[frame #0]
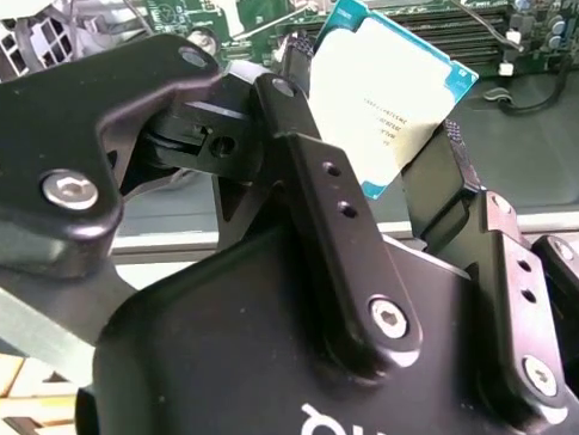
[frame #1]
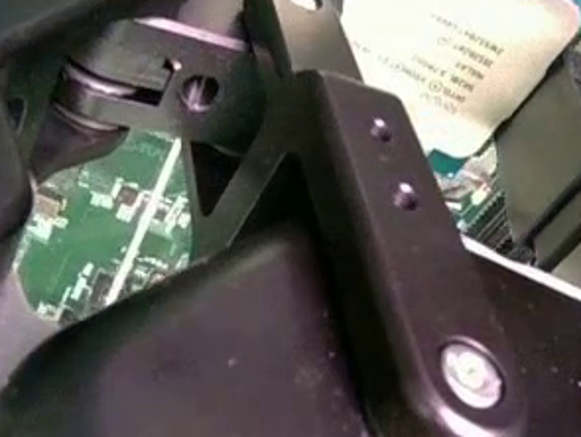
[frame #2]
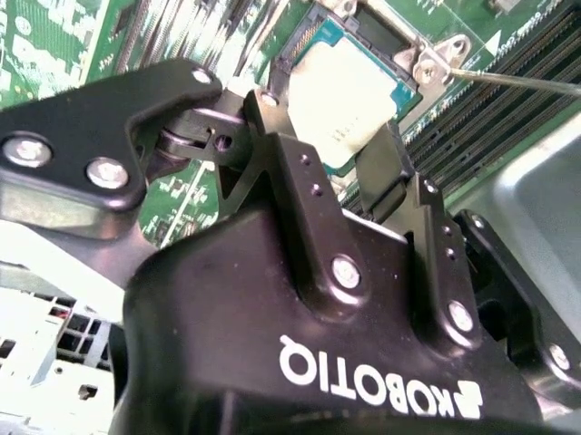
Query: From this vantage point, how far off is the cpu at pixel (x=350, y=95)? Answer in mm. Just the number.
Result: 133
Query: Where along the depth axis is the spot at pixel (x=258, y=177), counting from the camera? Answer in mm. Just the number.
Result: 87
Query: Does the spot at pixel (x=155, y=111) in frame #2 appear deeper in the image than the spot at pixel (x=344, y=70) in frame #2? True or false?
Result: False
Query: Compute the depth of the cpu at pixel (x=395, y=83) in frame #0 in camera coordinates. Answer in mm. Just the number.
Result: 128
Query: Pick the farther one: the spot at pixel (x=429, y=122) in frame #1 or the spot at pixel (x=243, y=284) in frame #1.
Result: spot at pixel (x=429, y=122) in frame #1
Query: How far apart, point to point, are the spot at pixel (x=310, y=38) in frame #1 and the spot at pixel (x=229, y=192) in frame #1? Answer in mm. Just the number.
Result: 21
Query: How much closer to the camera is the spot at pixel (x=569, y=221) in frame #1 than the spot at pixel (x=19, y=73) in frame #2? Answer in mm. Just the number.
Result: 31
